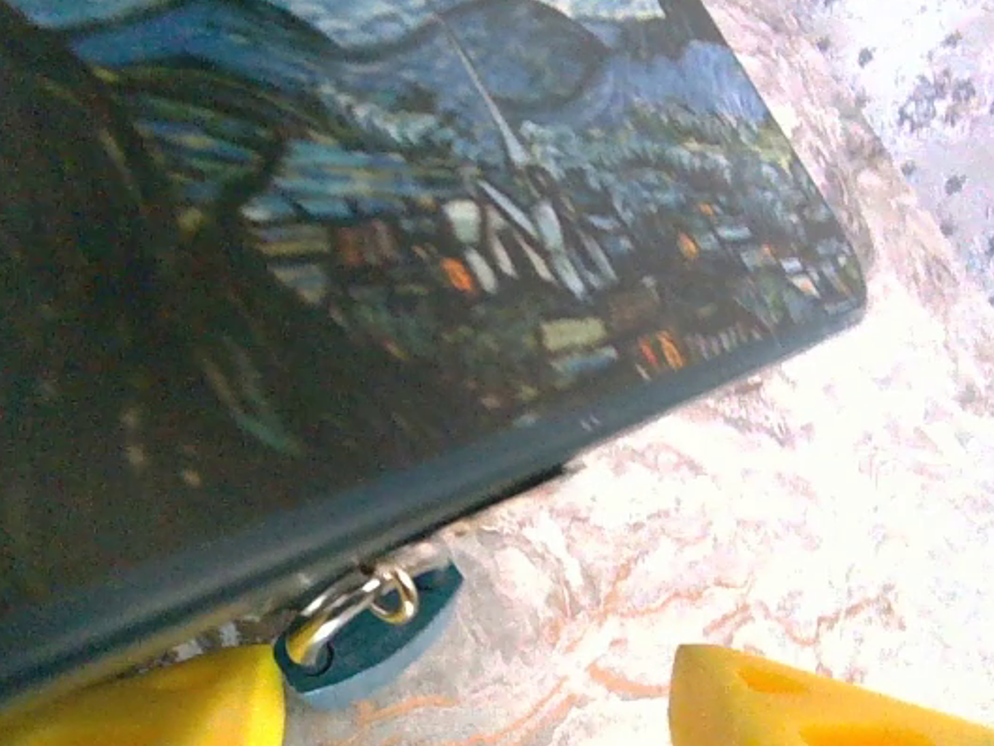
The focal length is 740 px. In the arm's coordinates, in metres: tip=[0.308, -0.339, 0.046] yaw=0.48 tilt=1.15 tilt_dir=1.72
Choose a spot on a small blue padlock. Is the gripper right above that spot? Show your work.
Small blue padlock: at (352, 641)
Going straight down, the gripper lands at: (361, 723)
Gap right in the image ≈ -0.009 m
Gap up in the image ≈ 0.008 m
Image right, in the arm's axes = (cos(yaw), sin(yaw)) = (cos(0.48), sin(0.48)) = (0.887, 0.462)
Image up, in the arm's axes = (-sin(yaw), cos(yaw)) = (-0.462, 0.887)
Move = gap right × image right + gap up × image up = -0.009 × (0.887, 0.462) + 0.008 × (-0.462, 0.887) = (-0.012, 0.003) m
New position = tip + move = (0.308, -0.339) + (-0.012, 0.003) = (0.296, -0.336) m
Length of the move = √((-0.012)² + 0.003²) = 0.012 m
Lined up (within 0.02 m)? 0.012 < 0.02, so yes
